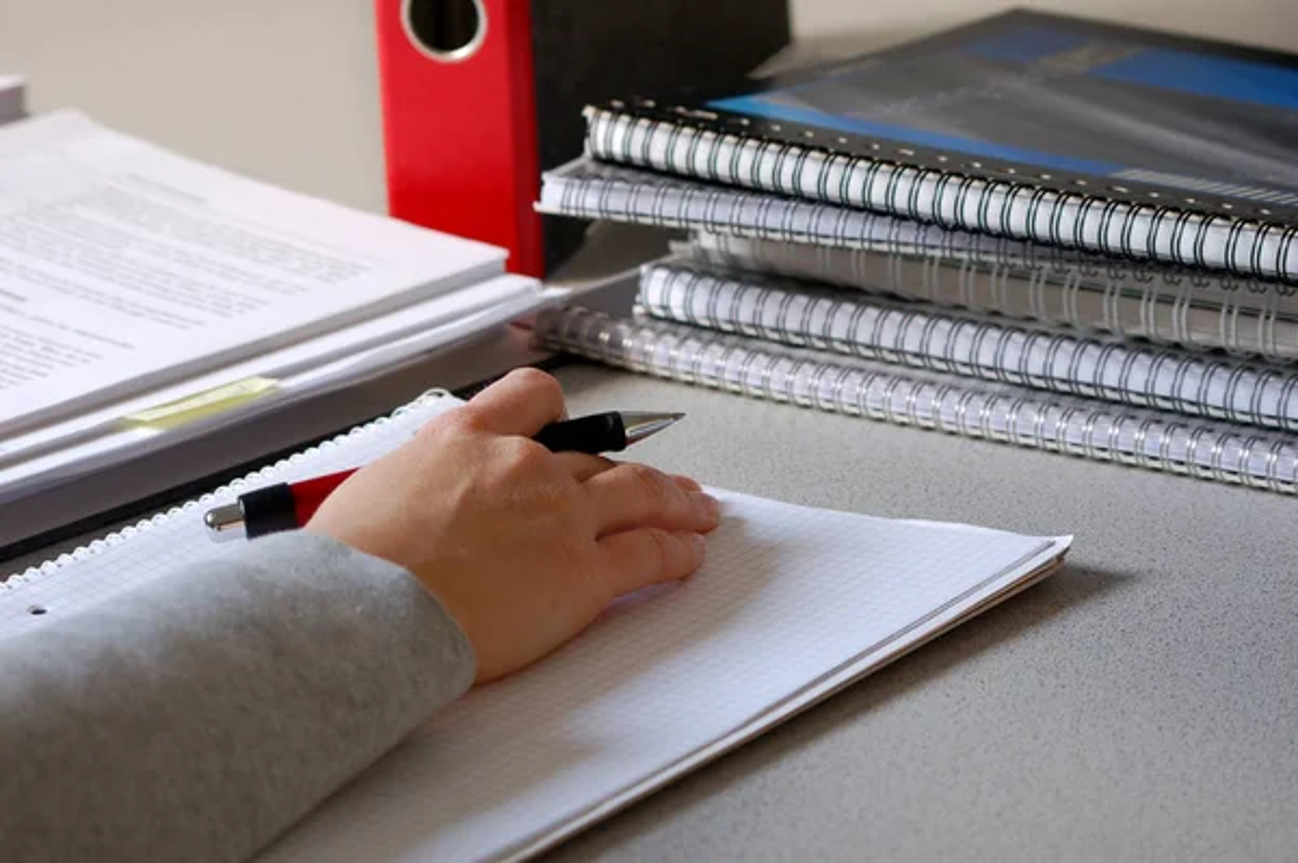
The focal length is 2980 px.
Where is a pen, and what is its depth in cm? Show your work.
Location: (316, 489)
Edge pixels: (204, 520), (680, 416)
Size in pixels = sqrt((680 - 204)^2 + (520 - 416)^2) = 487 px
Physical size ≈ 13.5 cm
Depth = focal length * physical size / size in pixels = 2980 * 13.5 / 487 = 82.6 cm
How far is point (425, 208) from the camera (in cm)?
111.1
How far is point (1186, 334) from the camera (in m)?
0.912
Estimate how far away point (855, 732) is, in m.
0.751
